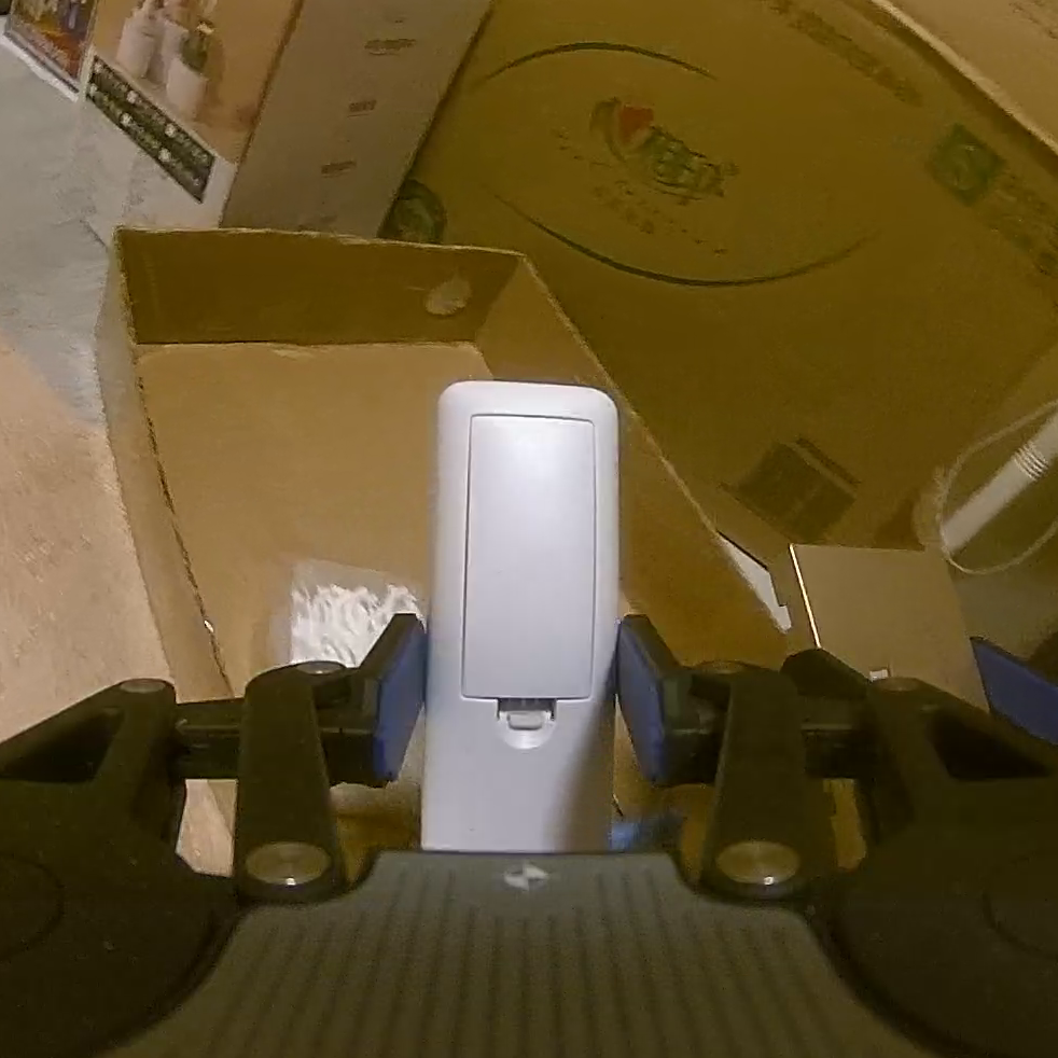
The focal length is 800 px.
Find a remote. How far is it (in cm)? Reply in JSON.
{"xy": [526, 573], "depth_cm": 14.5}
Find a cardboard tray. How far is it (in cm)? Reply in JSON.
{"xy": [319, 282], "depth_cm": 36.0}
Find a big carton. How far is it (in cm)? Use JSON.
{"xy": [750, 185], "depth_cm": 35.0}
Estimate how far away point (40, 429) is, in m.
0.282
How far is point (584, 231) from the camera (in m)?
0.397
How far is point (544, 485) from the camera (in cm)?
14.9
